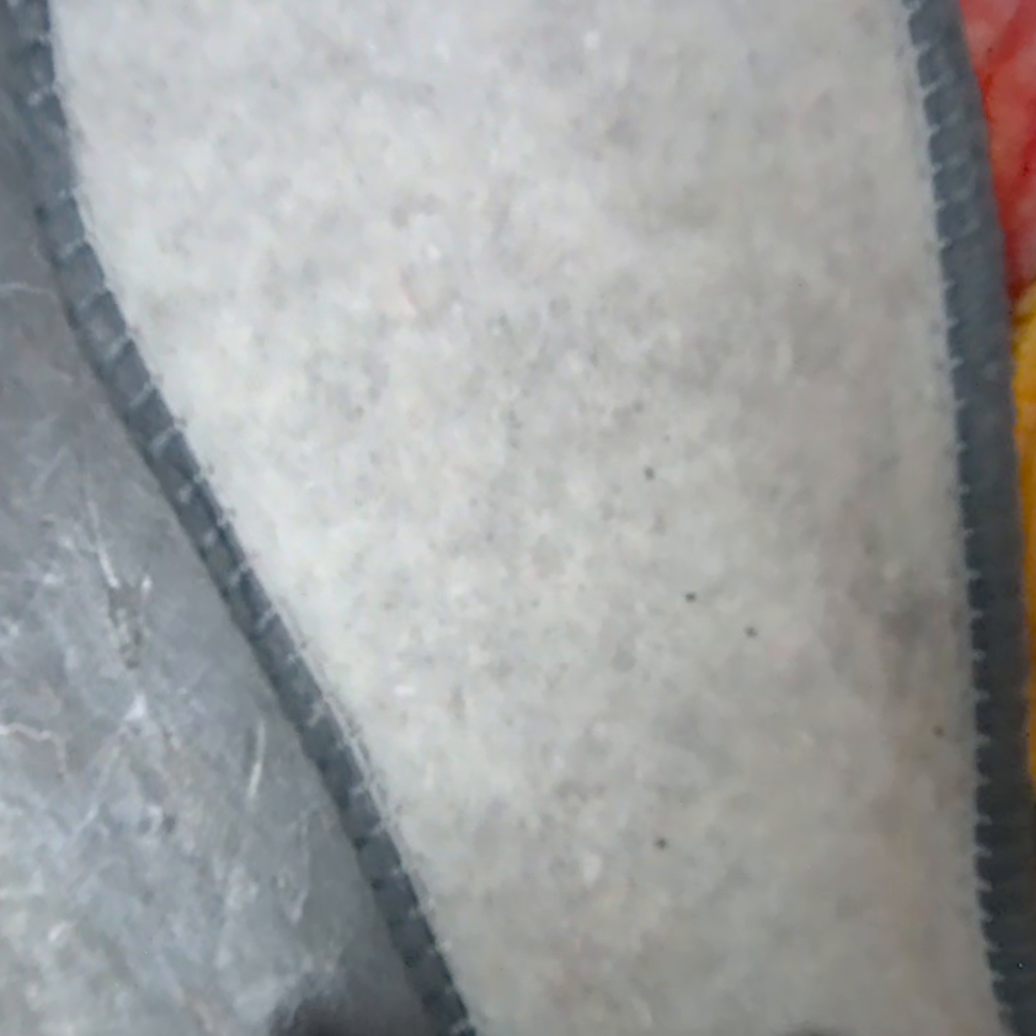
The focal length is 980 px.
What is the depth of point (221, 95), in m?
0.098
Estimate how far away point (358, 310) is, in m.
0.098
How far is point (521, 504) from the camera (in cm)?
9.7
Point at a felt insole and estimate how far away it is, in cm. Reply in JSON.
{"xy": [505, 70], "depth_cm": 9.6}
